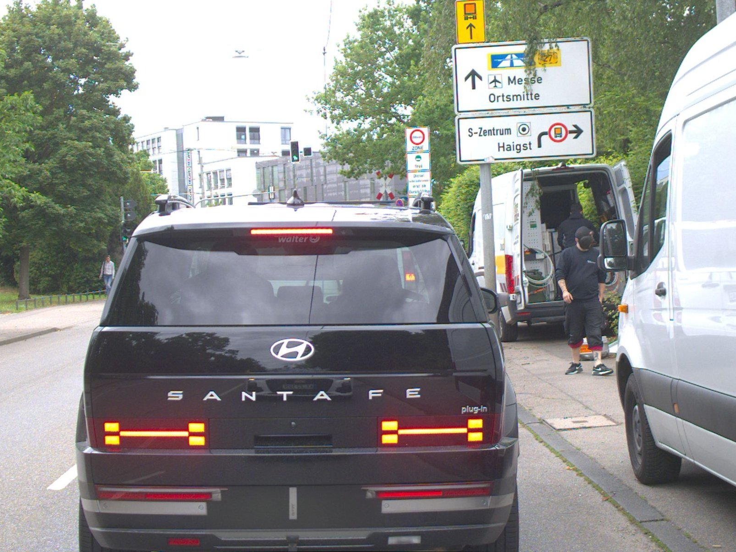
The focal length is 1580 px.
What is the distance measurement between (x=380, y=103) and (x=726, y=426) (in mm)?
55979

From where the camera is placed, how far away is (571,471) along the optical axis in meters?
10.9

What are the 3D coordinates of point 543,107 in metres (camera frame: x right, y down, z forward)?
(2.55, -2.42, 22.85)

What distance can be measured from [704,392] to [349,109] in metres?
55.5

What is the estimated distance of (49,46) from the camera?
5829 cm

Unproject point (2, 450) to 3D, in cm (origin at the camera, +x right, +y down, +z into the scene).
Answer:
(-287, 136, 1237)

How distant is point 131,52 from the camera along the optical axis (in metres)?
59.2

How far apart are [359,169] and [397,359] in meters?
60.3

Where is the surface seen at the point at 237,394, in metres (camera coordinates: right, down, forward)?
(-0.50, 0.45, 6.07)

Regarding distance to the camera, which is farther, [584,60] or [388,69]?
[388,69]

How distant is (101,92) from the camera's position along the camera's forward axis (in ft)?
194

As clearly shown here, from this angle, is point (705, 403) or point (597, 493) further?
point (597, 493)

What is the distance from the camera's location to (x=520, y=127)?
22.9m

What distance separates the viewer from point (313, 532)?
6086 mm

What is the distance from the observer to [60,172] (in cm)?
5754

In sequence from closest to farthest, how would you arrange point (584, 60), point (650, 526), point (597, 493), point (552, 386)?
point (650, 526), point (597, 493), point (552, 386), point (584, 60)

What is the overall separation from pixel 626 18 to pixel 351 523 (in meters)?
17.8

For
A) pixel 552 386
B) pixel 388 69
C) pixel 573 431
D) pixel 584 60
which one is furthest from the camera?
pixel 388 69

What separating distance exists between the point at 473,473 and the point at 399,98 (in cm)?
5821

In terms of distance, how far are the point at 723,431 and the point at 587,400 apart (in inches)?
305

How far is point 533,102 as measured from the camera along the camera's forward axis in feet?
75.0

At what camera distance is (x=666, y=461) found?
943cm

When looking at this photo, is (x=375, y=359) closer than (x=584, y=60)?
Yes
